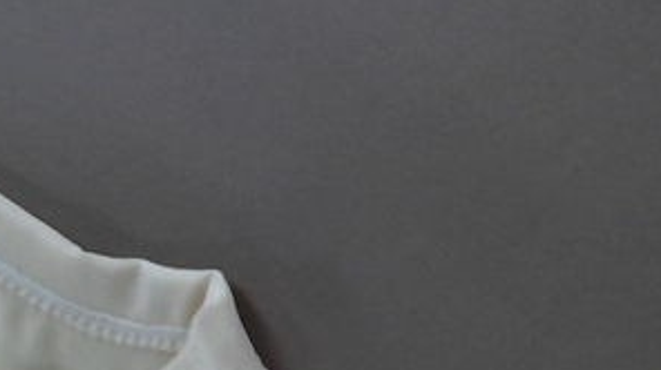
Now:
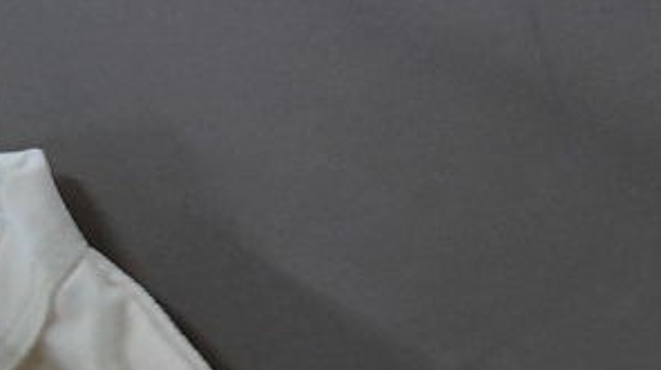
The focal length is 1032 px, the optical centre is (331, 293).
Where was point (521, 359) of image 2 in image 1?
out of view
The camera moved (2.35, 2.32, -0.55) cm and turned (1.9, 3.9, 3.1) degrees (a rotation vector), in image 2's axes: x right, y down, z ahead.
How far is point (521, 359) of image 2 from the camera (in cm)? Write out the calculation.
Same point in image 1: out of view, so can't triangulate
Depth by eye ~ 17.9 cm
